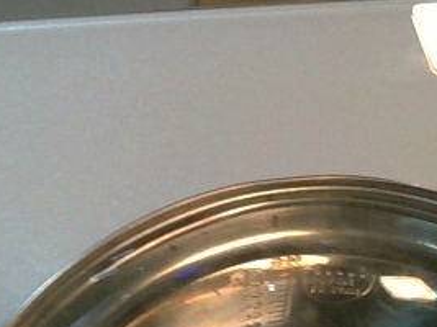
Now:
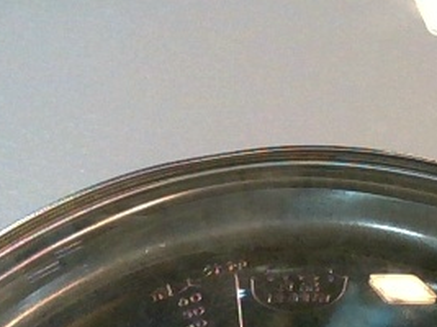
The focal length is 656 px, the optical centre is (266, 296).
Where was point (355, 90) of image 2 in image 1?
[374, 118]
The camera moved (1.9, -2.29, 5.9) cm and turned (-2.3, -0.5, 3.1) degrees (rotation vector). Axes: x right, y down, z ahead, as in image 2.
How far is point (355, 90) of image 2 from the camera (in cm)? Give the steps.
Same point in image 1: (374, 118)
Lens distortion: small
Without the rotation = (374, 118) rotated by (2.3, 0.5, -3.1) degrees = (371, 83)
Disparity in x = 371 - 355 = 16 px
Pixels from centre = 371 - 266 = 105 px
Depth = (focal length * move right - pixels from centre * move ahead) / disparity = (656 * 1.9 - 105 * 5.9) / 16 = (1246.4 - 619.5) / 16 = 626.9 / 16 = 39.2 cm
